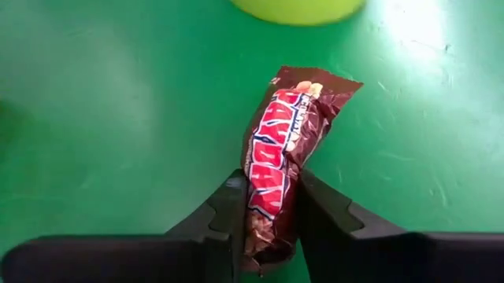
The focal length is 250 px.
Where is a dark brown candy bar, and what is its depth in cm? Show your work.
Position in the image: (309, 93)
Edge pixels: (244, 257), (319, 69)
Span in the image = sqrt((319 - 244)**2 + (257 - 69)**2) = 202 px
Real span ~ 8.1 cm
Depth = focal length * real span / span in the image = 250 * 8.1 / 202 = 10.0 cm
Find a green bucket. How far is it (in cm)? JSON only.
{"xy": [287, 12], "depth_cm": 15.6}
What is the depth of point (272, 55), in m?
0.157
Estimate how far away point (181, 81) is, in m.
0.149
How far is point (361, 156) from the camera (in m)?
0.125
